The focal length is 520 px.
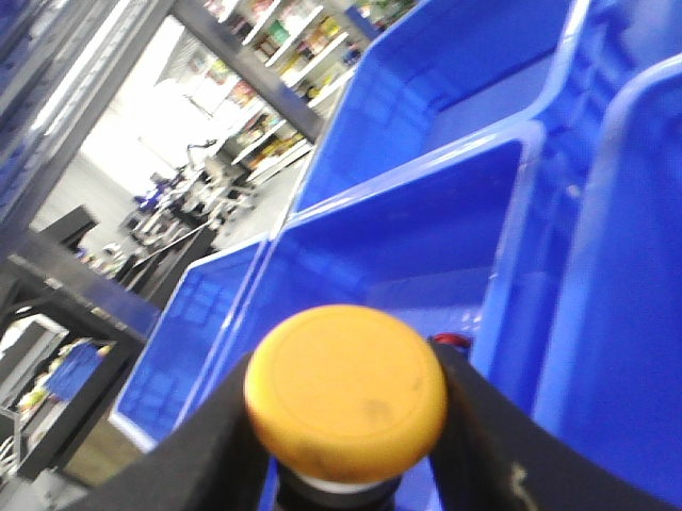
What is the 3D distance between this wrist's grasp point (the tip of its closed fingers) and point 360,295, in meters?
0.60

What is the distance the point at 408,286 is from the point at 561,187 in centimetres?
31.3

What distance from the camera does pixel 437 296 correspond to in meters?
0.59

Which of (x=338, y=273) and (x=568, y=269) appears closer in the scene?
(x=568, y=269)

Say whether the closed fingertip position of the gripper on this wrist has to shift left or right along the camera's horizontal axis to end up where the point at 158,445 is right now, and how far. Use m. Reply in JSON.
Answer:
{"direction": "left", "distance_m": 0.028}

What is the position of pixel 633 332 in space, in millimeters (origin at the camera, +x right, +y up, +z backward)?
(146, -45, -266)

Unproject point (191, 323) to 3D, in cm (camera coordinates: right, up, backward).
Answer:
(-30.9, -15.9, -105.2)

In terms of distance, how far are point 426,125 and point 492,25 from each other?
0.645 ft

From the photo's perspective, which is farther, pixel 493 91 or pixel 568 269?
pixel 493 91

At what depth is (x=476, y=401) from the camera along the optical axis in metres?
0.09

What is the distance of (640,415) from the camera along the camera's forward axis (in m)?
0.26

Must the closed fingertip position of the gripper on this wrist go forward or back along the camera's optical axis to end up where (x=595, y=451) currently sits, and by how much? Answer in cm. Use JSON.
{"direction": "forward", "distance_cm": 12.0}

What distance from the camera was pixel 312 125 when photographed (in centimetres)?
130.8

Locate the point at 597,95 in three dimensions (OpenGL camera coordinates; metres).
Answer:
(0.183, 0.108, -0.382)

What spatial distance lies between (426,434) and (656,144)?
0.28 meters

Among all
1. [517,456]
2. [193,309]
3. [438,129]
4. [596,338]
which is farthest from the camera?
[193,309]

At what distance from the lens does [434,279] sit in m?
0.60

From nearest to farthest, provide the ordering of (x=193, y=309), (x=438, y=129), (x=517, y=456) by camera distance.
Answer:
(x=517, y=456) → (x=438, y=129) → (x=193, y=309)

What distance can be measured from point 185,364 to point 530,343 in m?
0.87

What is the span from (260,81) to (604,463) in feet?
3.84

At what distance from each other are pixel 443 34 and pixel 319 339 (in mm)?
704

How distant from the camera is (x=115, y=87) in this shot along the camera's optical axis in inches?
42.36

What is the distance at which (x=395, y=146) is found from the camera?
2.626ft

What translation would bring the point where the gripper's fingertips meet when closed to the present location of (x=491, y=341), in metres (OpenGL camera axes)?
(0.082, -0.023, -0.176)

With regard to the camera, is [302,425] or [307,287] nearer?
[302,425]

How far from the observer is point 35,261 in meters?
0.98

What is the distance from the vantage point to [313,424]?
0.08 metres
